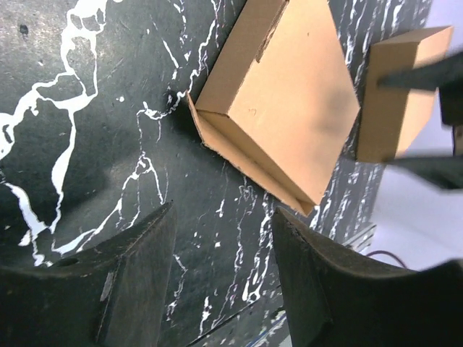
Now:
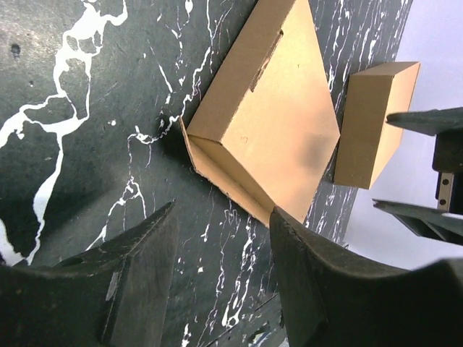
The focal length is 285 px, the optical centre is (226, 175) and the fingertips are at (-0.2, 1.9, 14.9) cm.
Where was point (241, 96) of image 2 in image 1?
[247, 67]
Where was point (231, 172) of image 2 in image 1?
[241, 146]
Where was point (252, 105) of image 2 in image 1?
[258, 76]
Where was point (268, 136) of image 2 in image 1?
[279, 109]
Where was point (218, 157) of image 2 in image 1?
[227, 130]
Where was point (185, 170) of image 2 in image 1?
[196, 145]
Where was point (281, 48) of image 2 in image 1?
[287, 15]
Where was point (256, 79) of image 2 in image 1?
[262, 49]
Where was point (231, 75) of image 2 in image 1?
[237, 47]
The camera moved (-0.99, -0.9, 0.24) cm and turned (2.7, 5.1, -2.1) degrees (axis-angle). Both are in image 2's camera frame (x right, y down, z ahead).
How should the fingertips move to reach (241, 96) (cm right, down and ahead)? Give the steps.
Same point in image 1: (247, 67)
Lens distortion: small
With the camera's turn undone = (247, 67) rotated by (-2.7, -5.1, 2.1) degrees = (225, 83)
Disparity in x = 225 - 241 = -16 px
Pixels from centre = 225 - 226 = -1 px
Depth = (focal length · move right - pixels from centre · move ahead) / disparity = (285 · (-0.99) - (-1) · 0.24) / (-16) = (-282.15 - (-0.24)) / (-16) = -281.91 / (-16) = 17.6 cm
Right of the camera = (x - centre x) · depth / focal length = (241 - 226) · 17.6 / 285 = 0.9 cm
Down from the camera = (y - centre y) · depth / focal length = (96 - 175) · 17.6 / 285 = -4.9 cm
Offset = (right, down, depth) - fingertips = (0.9, -4.9, 17.6) - (-0.2, 1.9, 14.9) = (1.1, -6.8, 2.7) cm
Between the fingers? no
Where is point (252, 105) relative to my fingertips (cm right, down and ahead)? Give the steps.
Same point in image 1: (258, 76)
Lens distortion: small, but there's too little parallax to triangulate reliably
Depth by eye ≈ 18.3 cm
Right of the camera = (x - centre x) · depth / focal length = (252 - 226) · 18.3 / 285 = 1.7 cm
Down from the camera = (y - centre y) · depth / focal length = (105 - 175) · 18.3 / 285 = -4.5 cm
Offset = (right, down, depth) - fingertips = (1.7, -4.5, 18.3) - (-0.2, 1.9, 14.9) = (1.9, -6.4, 3.4) cm
Between the fingers? no
